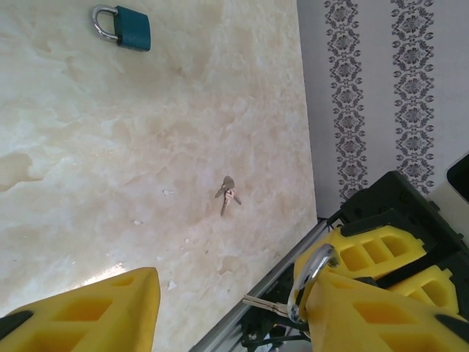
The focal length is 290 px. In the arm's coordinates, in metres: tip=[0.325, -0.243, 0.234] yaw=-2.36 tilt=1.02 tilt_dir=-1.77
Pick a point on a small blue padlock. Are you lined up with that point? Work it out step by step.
Small blue padlock: pixel (133, 34)
Where the gripper would land if lowered straight down: (8, 227)
Gap right in the picture ~ 0.094 m
Gap up in the picture ~ 0.190 m
Picture right, in the arm's axes = (cos(yaw), sin(yaw)) = (cos(-2.36), sin(-2.36)) = (-0.710, -0.704)
Picture up, in the arm's axes = (-sin(yaw), cos(yaw)) = (0.704, -0.710)
Move = gap right * picture right + gap up * picture up = 0.094 * (-0.710, -0.704) + 0.190 * (0.704, -0.710) = (0.067, -0.201) m
New position = tip + move = (0.325, -0.243) + (0.067, -0.201) = (0.392, -0.444) m
Length of the move = sqrt(0.067**2 + (-0.201)**2) = 0.212 m
Lined up (within 0.02 m)? 0.212 >= 0.02, so no
